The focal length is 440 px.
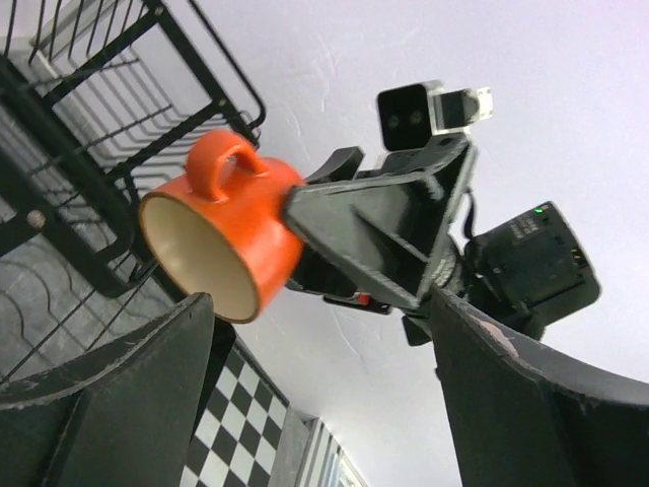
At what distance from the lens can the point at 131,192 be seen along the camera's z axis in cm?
50.0

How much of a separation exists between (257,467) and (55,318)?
30.2 centimetres

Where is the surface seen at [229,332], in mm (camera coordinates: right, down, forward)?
(-129, 121, 596)

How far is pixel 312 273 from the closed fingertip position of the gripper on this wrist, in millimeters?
103

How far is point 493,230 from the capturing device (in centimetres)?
28.7

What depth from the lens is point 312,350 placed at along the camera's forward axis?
2.416 feet

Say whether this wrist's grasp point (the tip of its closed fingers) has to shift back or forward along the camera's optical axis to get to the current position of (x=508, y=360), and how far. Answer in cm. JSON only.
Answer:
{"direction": "back", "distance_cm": 6.3}

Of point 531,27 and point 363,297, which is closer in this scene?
point 363,297

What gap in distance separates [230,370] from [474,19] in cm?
52.9

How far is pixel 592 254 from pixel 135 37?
608 mm

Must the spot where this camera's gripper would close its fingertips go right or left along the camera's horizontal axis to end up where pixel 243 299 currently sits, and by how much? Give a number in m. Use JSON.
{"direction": "left", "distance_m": 0.030}

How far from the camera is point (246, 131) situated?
42.2 cm

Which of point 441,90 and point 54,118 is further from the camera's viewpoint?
point 54,118

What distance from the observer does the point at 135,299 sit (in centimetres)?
50.9

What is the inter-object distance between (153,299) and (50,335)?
138 mm

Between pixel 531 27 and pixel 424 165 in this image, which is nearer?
pixel 424 165

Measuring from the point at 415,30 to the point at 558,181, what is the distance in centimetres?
26.3

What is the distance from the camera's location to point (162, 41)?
0.590m

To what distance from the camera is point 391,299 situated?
0.650ft

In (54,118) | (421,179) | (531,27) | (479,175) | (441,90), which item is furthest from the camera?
(479,175)

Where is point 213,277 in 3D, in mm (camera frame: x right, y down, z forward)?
(-46, 14, 183)

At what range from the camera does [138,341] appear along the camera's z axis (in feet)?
0.323

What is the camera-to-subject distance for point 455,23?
515 mm

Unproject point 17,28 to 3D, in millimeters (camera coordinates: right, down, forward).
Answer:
(-392, -274, 556)

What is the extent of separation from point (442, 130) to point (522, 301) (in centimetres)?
12.0

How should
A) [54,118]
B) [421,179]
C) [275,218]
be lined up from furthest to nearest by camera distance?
[54,118] > [421,179] > [275,218]

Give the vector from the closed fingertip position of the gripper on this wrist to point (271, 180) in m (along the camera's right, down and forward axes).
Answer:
(-0.019, -0.043, 0.020)
